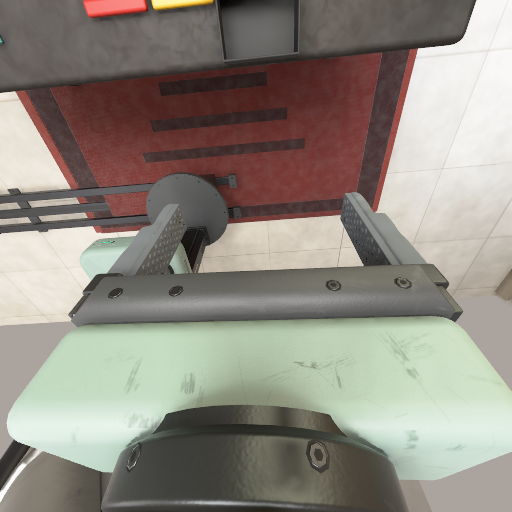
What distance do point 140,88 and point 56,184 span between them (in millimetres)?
774

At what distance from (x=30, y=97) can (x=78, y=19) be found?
39.83 inches

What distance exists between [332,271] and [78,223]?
5.840ft

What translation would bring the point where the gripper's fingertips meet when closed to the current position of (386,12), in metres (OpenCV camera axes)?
(0.235, -0.414, 0.258)

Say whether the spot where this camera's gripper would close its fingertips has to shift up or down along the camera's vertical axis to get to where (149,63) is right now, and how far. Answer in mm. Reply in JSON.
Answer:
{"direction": "up", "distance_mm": 355}

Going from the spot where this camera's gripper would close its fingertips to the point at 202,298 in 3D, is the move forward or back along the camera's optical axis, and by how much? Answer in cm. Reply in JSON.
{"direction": "back", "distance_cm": 8.9}

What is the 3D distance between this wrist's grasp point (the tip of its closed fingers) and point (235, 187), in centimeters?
117.9

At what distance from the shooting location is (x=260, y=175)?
127.4 centimetres

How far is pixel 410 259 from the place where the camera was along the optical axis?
0.312 feet

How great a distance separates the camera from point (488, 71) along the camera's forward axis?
1035 millimetres

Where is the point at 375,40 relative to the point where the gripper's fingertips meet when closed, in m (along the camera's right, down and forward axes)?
(0.227, -0.384, 0.280)

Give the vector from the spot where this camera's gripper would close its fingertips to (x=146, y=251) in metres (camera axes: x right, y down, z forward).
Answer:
(-0.059, 0.029, -0.044)

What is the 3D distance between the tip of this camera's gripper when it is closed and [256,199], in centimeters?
123.5

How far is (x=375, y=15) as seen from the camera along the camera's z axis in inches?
16.58

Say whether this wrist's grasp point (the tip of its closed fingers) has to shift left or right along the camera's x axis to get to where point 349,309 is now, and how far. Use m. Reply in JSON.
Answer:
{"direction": "right", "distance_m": 0.023}

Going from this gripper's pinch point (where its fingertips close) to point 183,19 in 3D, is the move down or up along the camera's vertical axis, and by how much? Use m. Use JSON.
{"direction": "up", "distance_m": 0.405}

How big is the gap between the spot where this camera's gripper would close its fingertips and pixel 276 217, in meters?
1.311

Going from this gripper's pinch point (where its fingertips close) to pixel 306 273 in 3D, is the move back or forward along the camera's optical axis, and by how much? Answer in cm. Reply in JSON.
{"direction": "back", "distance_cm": 8.5}

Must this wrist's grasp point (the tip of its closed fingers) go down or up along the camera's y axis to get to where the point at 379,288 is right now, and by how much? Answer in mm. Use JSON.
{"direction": "down", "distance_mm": 41}

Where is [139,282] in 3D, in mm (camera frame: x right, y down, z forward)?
(-40, 9, 79)
